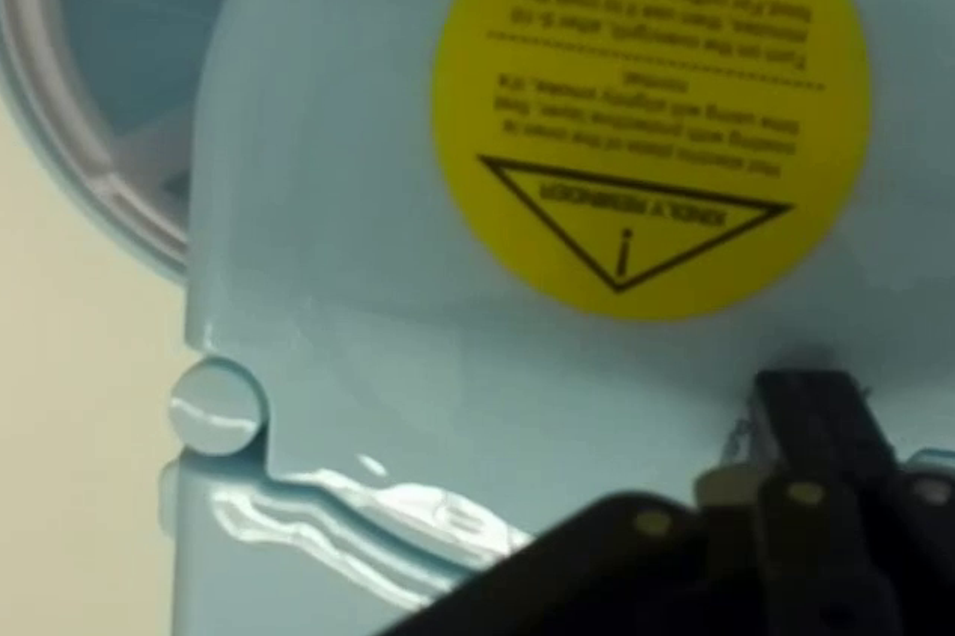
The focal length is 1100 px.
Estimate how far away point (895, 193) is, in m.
0.17
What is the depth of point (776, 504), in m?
0.13
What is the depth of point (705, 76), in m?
0.16
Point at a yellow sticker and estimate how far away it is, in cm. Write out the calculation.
Pixel: (654, 98)
Opposite edges: (430, 97), (869, 97)
Size in the image = 869 − 430 = 439 px
Actual size ≈ 6.5 cm
Distance = focal length × actual size ÷ size in the image = 1100 × 6.5 ÷ 439 = 16.3 cm
